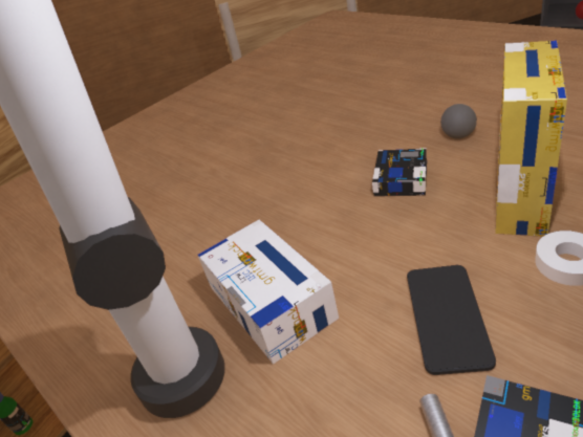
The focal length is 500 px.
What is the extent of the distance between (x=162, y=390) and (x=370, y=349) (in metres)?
0.221

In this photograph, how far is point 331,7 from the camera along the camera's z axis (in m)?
1.506

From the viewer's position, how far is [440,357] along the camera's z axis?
0.512 m

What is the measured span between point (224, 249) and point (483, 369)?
0.320 meters

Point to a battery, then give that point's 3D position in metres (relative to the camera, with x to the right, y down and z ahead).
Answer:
[439, 427], at (0.131, 0.184, 0.448)

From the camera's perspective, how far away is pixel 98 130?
0.378 meters

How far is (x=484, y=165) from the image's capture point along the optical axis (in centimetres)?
76.1

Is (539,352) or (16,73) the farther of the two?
(539,352)

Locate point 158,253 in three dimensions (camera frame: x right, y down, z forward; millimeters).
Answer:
(-111, 29, 423)

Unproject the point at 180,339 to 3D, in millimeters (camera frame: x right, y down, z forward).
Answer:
(-110, 119, 504)

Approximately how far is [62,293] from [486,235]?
0.586 m

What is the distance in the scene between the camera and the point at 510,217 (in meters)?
0.620

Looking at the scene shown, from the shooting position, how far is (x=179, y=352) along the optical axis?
508mm

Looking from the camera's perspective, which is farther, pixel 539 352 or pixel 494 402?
pixel 539 352

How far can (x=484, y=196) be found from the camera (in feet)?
2.310

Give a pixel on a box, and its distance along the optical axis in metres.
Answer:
(401,173), 0.740 metres

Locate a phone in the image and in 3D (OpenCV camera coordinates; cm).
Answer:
(449, 322), at (17.0, 11.2, 54.3)

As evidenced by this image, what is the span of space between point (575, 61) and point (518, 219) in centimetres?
53.2

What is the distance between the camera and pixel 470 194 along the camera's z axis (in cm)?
71.4

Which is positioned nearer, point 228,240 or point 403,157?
point 228,240
